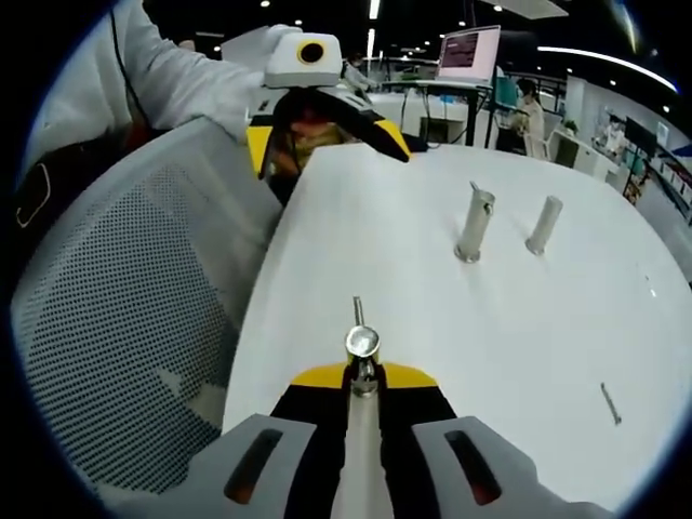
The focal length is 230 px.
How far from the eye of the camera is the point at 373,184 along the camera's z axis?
0.313 m

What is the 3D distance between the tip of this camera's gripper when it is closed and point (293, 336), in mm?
55

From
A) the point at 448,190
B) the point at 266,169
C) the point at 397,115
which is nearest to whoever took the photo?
the point at 266,169

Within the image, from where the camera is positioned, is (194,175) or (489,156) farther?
(489,156)

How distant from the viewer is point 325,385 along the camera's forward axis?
0.084 meters

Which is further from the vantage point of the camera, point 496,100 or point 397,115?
point 397,115

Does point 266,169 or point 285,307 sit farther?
point 285,307

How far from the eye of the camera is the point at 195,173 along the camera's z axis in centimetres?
17.9

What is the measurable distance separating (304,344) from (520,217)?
0.296 m

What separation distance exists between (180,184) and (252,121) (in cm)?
10.0

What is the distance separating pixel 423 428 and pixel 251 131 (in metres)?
0.193

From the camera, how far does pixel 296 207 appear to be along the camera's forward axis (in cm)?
28.0

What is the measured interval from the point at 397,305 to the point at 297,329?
0.244 ft

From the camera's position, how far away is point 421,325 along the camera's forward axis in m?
0.151

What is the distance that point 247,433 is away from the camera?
4.6cm

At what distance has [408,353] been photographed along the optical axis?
13.7cm

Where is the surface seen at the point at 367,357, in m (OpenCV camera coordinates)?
(0.005, 0.044, 0.101)

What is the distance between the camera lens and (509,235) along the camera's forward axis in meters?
0.218

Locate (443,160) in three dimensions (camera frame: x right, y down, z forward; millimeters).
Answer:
(170, -200, 390)

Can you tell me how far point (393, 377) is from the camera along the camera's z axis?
0.305 feet

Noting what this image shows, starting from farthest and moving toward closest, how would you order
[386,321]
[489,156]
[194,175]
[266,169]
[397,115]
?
[397,115], [489,156], [194,175], [386,321], [266,169]

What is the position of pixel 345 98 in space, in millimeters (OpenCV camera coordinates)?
(-11, -166, 188)

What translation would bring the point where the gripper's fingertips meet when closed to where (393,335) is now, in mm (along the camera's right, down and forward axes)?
(21, -13, 22)

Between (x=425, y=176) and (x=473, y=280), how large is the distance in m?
0.215

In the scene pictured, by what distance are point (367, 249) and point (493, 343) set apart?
13.6cm

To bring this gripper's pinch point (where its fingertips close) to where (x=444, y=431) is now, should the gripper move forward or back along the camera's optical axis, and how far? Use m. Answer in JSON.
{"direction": "back", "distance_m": 0.077}

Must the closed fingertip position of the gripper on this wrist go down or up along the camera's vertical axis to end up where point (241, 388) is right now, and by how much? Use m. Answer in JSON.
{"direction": "down", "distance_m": 0.021}
